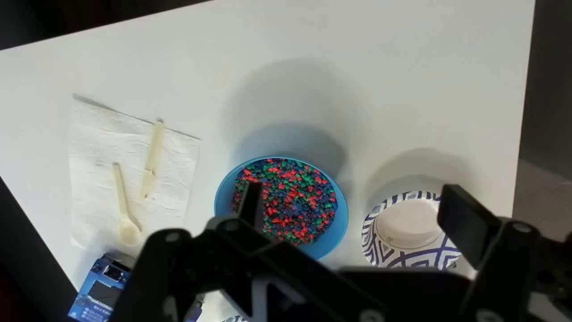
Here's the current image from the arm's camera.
Of the two, pixel (246,182) and the pale spoon at (126,219), the one nearest the camera is pixel (246,182).
In this image, the depth of the pale plastic knife at (153,154) is roughly 47.3 centimetres.
The straight-line distance between the pale plastic knife at (153,154) and pixel (197,119) is 9.0 centimetres.
The white napkin at (93,133) lies at roughly 46.5 centimetres from the camera.
